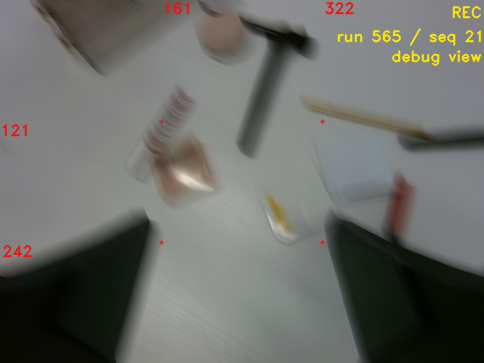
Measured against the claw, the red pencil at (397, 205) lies right.
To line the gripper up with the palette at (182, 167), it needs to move 7.3cm to the left.
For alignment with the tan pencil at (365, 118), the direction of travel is right.
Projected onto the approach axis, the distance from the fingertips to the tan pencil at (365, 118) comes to 22.1cm.
